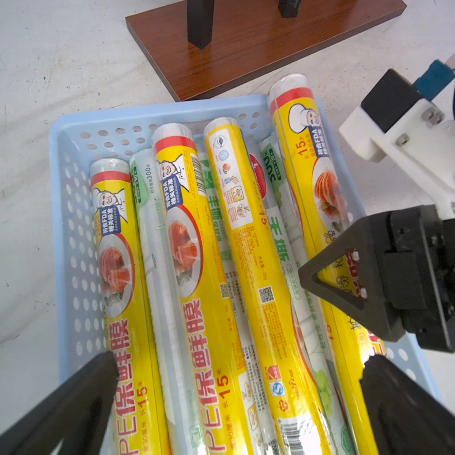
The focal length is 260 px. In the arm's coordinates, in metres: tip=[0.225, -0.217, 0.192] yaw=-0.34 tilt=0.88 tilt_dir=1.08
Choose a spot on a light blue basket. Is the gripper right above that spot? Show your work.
Light blue basket: at (88, 136)
Spot straight below the gripper: (221, 354)
Error right in the image ~ -0.124 m
Error up in the image ~ 0.167 m
Image right, in the arm's axes = (cos(yaw), sin(yaw)) = (cos(-0.34), sin(-0.34)) = (0.943, -0.333)
Image up, in the arm's axes = (-sin(yaw), cos(yaw)) = (0.333, 0.943)
Move = error right * image right + error up * image up = -0.124 * (0.943, -0.333) + 0.167 * (0.333, 0.943) = (-0.061, 0.199) m
Target = tip + move = (0.225, -0.217) + (-0.061, 0.199) = (0.164, -0.018) m
Distance to move = sqrt((-0.061)**2 + 0.199**2) = 0.208 m
Lined up (within 0.02 m)? 0.208 >= 0.02, so no
